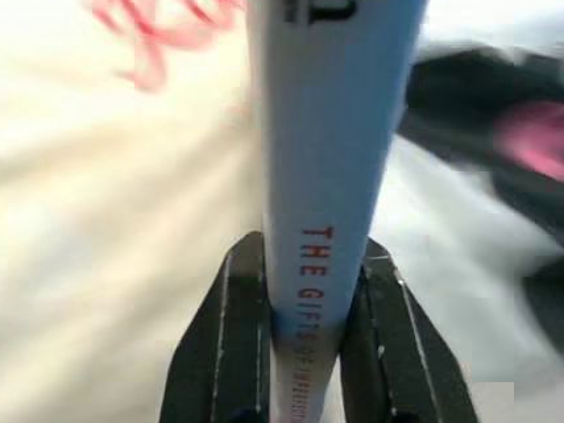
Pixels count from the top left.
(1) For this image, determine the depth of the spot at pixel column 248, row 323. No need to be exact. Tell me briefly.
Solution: From the lens, the spot at pixel column 248, row 323 is about 7 cm away.
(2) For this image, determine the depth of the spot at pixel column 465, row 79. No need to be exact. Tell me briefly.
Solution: From the lens, the spot at pixel column 465, row 79 is about 22 cm away.
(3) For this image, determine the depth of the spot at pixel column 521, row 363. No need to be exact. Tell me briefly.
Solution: From the lens, the spot at pixel column 521, row 363 is about 20 cm away.
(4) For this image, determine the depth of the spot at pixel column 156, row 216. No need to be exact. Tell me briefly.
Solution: From the lens, the spot at pixel column 156, row 216 is about 18 cm away.
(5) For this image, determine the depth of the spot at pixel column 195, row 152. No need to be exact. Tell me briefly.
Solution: From the lens, the spot at pixel column 195, row 152 is about 19 cm away.
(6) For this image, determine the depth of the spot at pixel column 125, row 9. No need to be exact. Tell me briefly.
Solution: From the lens, the spot at pixel column 125, row 9 is about 21 cm away.
